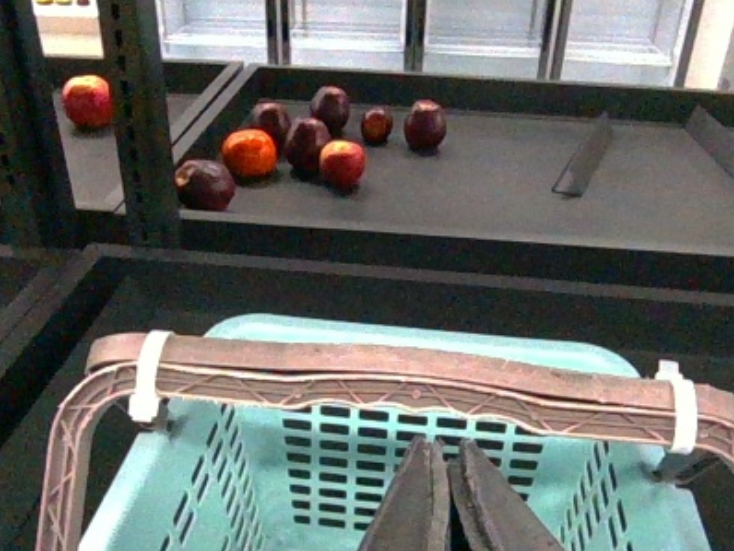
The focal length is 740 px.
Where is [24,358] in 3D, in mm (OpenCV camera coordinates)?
(-314, 77, 674)

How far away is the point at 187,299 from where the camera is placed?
2.760 feet

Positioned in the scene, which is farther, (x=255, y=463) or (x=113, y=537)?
(x=255, y=463)

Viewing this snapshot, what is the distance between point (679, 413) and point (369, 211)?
0.874 meters

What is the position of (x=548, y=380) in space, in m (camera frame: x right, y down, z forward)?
(0.069, 0.040, 0.276)

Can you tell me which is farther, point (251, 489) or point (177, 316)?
point (177, 316)

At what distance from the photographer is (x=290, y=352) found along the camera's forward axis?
28.6 cm

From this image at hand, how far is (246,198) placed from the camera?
1.164m

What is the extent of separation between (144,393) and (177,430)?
0.434ft

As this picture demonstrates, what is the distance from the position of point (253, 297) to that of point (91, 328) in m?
0.175

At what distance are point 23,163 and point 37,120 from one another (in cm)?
5.1

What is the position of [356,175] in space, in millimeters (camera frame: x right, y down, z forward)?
(-16, -159, 1196)

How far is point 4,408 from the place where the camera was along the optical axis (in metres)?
0.640

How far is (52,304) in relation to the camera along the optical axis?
0.736 m

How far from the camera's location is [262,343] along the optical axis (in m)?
0.290

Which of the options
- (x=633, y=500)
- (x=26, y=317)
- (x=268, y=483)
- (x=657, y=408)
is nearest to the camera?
(x=657, y=408)

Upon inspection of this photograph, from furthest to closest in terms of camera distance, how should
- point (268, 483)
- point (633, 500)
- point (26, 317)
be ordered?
1. point (26, 317)
2. point (268, 483)
3. point (633, 500)

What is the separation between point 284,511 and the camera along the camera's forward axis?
21.72 inches

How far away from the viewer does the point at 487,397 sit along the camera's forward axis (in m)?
0.273

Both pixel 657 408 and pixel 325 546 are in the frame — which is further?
pixel 325 546

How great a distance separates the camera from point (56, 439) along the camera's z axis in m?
0.289

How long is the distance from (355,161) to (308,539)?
0.741m

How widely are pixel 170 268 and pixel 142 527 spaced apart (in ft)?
1.630
